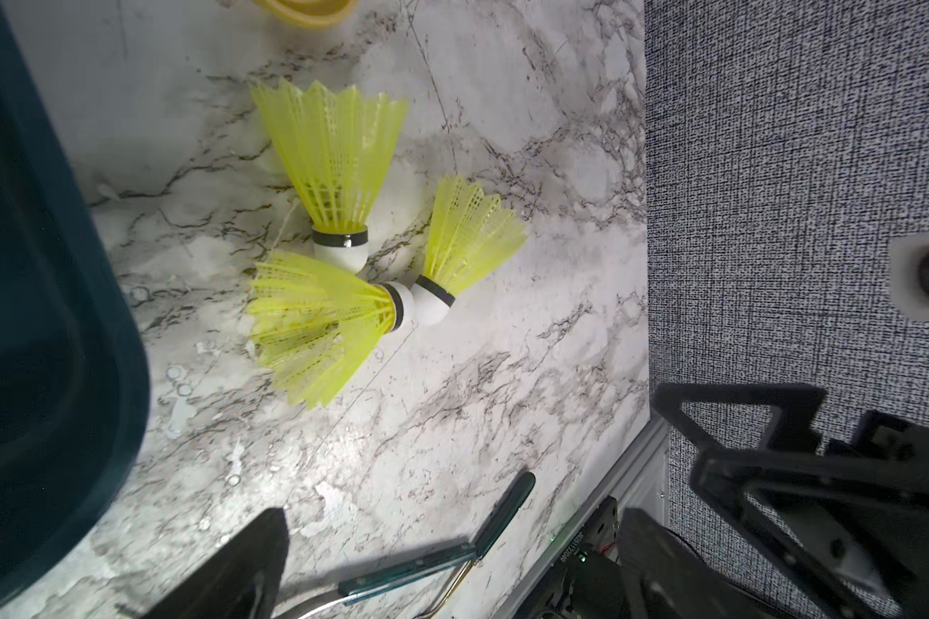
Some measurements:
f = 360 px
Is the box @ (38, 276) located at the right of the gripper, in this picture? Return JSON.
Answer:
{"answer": false}
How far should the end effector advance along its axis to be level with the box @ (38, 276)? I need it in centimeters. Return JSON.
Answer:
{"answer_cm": 5.0}
